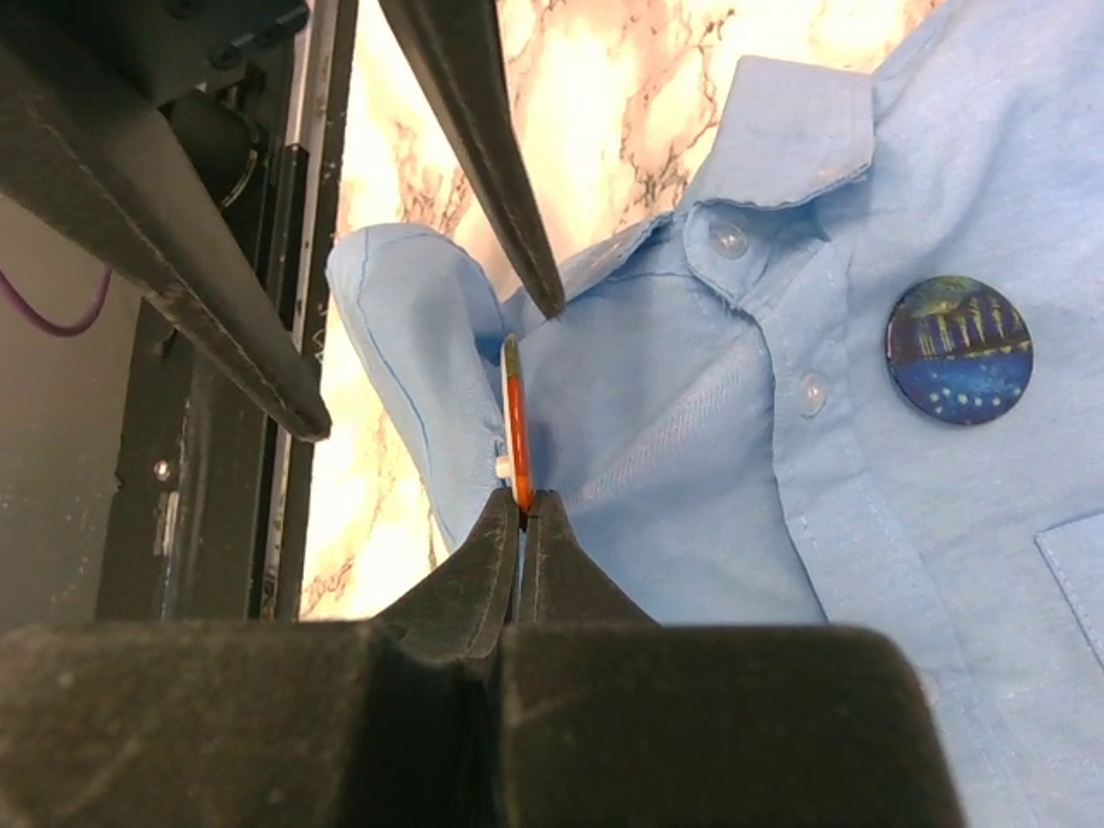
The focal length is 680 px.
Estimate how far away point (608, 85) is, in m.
0.314
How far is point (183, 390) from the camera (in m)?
0.402
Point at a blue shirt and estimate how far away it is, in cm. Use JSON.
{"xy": [742, 464], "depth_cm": 21.6}
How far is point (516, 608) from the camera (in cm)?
8.6
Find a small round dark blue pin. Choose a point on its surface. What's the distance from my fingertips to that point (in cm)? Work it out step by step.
Where the fingertips would meet: pixel (528, 507), depth ~ 14.9 cm
Small round dark blue pin: pixel (959, 354), depth ~ 19.7 cm
Forward = object depth - fingertip depth = 19.7 - 14.9 = 4.8 cm
Right of the fingertips ~ 12.4 cm
Down from the fingertips ~ -3.8 cm
Distance = sqrt(forward**2 + right**2 + down**2) = sqrt(4.8**2 + 12.4**2 + (-3.8)**2) = 13.8 cm
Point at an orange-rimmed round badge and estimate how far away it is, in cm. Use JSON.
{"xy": [520, 483], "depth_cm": 13.7}
